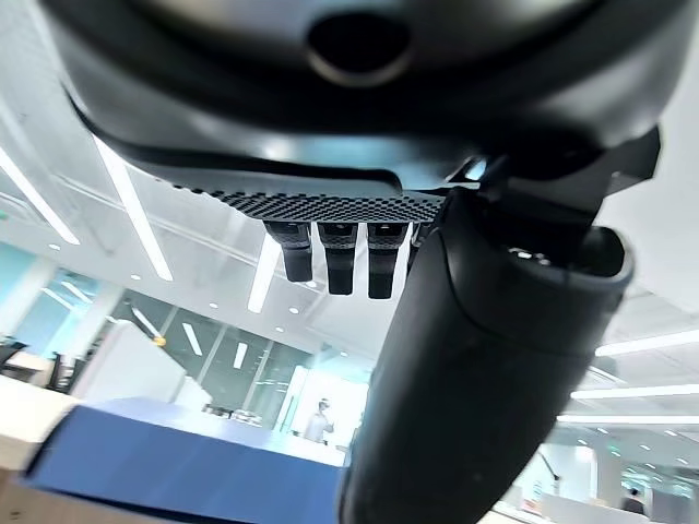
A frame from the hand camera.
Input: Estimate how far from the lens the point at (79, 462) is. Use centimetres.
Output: 15.0
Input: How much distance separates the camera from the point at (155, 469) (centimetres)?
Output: 16.3
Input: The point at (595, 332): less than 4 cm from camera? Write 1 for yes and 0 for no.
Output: 0
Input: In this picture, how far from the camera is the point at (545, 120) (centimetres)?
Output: 5.2
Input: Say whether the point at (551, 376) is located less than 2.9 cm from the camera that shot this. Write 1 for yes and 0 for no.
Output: 0
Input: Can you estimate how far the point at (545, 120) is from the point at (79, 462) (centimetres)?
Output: 21.6
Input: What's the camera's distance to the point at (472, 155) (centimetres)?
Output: 5.7
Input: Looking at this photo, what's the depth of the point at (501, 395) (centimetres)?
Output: 6.4
